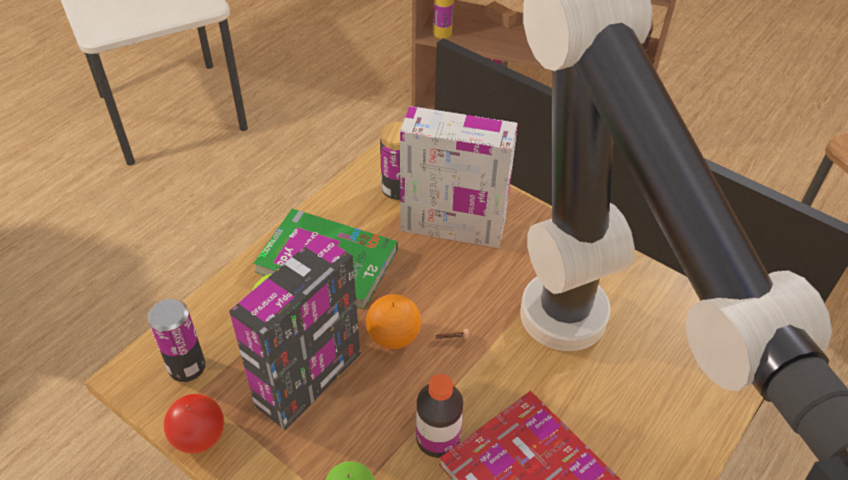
How much distance separates the camera from the box near (299, 330), in mm? Roughly is fine. Tell me briefly. -> It's about 1025 mm away.
Out of the spot at pixel (725, 306) and the bottle near (438, 416), which is closer in? Tell me briefly. -> The spot at pixel (725, 306) is closer.
For this image, is the camera closer to the spot at pixel (664, 74) or not, when compared with the can near (177, 340)? -> no
Distance of the spot at pixel (153, 113) from the lens, in mm? Roughly is fine. Tell me briefly. -> Roughly 2832 mm from the viewpoint.
How far away from the viewer does the spot at pixel (562, 225) sit, in mm? Roughly is fine. Tell me briefly. -> The camera is 1090 mm from the spot at pixel (562, 225).
